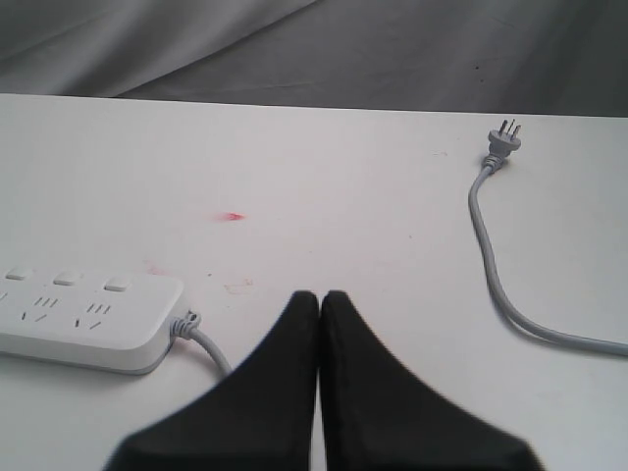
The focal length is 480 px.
Would you say the spot at (x=434, y=50) sits under 52 cm away from the camera? Answer yes or no.
no

Estimate the camera's range to the spot at (x=623, y=85). Answer in a sentence.
The camera sees the spot at (x=623, y=85) at a depth of 110.9 cm.

How far is the spot at (x=554, y=167) from where the picture was taken? Answer in a sentence.
The z-distance from the camera to the spot at (x=554, y=167) is 52.1 cm.

Identify whichever of the spot at (x=144, y=348) and the spot at (x=365, y=138) lies farther from the camera. Answer in a sentence.
Checking the spot at (x=144, y=348) against the spot at (x=365, y=138), the farther from the camera turns out to be the spot at (x=365, y=138).

